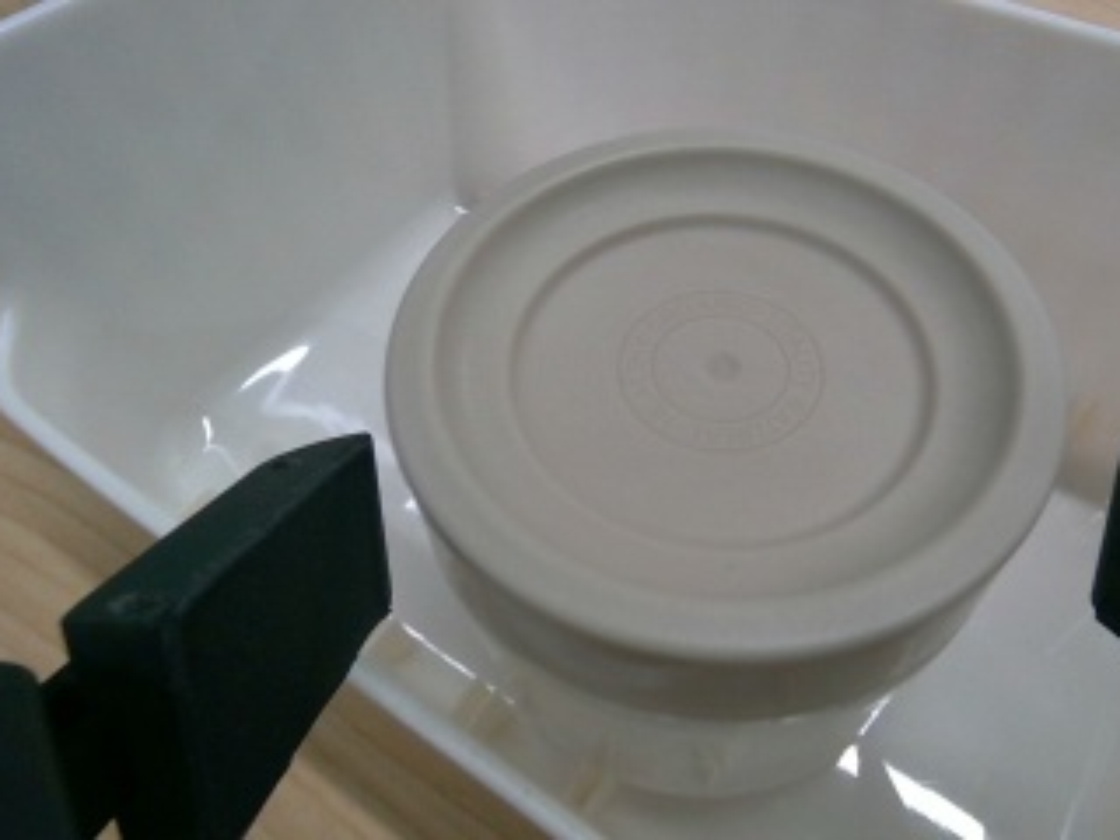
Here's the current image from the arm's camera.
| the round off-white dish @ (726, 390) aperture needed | 73 millimetres. |
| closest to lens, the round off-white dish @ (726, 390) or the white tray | The round off-white dish. |
